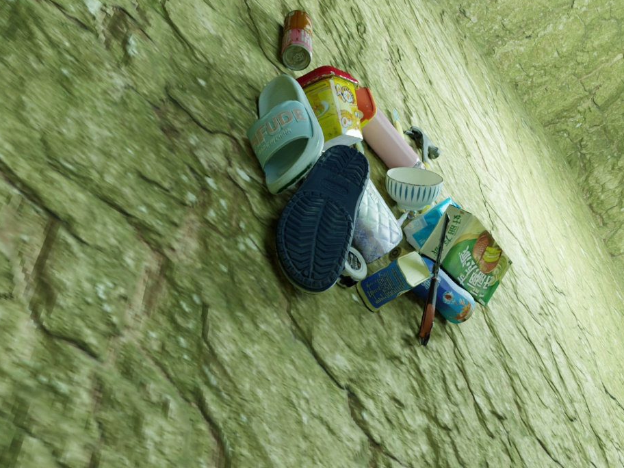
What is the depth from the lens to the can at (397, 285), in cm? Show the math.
Edge pixels: (362, 300), (424, 261)
Real span parallel to the image plane ~ 11.7 cm
Span in the image = sqrt((424 - 362)**2 + (300 - 261)**2) = 73 px
Focal length ~ 630 px
Distance = focal length * real span / span in the image = 630 * 11.7 / 73 = 101.0 cm
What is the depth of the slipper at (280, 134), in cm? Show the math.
Edge pixels: (266, 84), (302, 177)
Real span parallel to the image plane ~ 15.1 cm
Span in the image = sqrt((302 - 266)**2 + (177 - 84)**2) = 100 px
Distance = focal length * real span / span in the image = 630 * 15.1 / 100 = 95.1 cm
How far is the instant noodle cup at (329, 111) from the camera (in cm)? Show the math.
Edge pixels: (321, 66), (351, 145)
Real span parallel to the image plane ~ 14.9 cm
Span in the image = sqrt((351 - 321)**2 + (145 - 66)**2) = 85 px
Distance = focal length * real span / span in the image = 630 * 14.9 / 85 = 110.4 cm
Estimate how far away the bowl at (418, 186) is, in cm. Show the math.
Edge pixels: (385, 185), (442, 185)
Real span parallel to the image plane ~ 11.5 cm
Span in the image = 442 - 385 = 57 px
Distance = focal length * real span / span in the image = 630 * 11.5 / 57 = 127.1 cm
